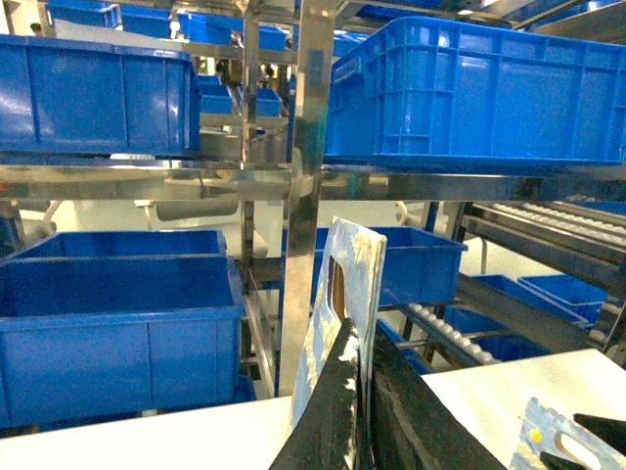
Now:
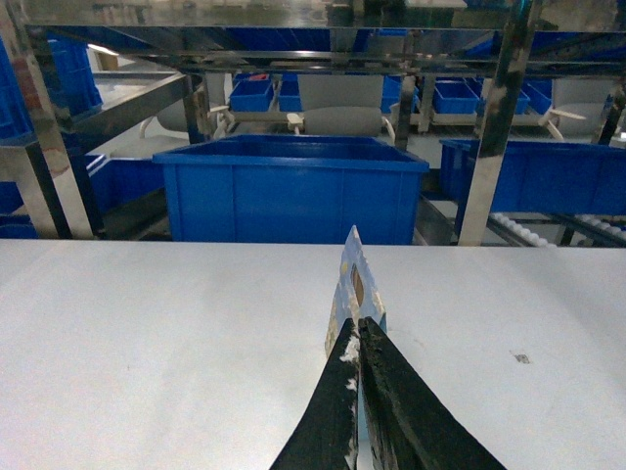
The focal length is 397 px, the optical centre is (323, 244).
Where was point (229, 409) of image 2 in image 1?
out of view
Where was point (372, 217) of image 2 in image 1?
[187, 369]
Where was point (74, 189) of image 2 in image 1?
out of view
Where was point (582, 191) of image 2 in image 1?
[413, 283]
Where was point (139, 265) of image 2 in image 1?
out of view
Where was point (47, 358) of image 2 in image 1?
out of view
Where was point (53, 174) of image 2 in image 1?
out of view
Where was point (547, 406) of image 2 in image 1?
out of view
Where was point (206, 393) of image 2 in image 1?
out of view
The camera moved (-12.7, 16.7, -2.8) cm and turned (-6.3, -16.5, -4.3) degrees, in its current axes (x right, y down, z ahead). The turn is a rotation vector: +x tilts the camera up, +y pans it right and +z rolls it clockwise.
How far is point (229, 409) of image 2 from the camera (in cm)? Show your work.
Same point in image 1: out of view, so can't triangulate
Depth ≈ 38.9 cm
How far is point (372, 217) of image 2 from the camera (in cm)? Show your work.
Same point in image 1: (187, 369)
Lens distortion: small
Corrected for the turn = (187, 369) rotated by (6.3, 16.5, 4.3) degrees = (302, 311)
Disparity in y = 311 - 217 = 94 px
Pixels from centre = 311 - 244 = 67 px
Depth = (focal length * move down - pixels from centre * move ahead) / disparity = (397 * 16.7 - 67 * (-2.8)) / 94 = (6629.9 - (-187.6)) / 94 = 6817.5 / 94 = 72.5 cm
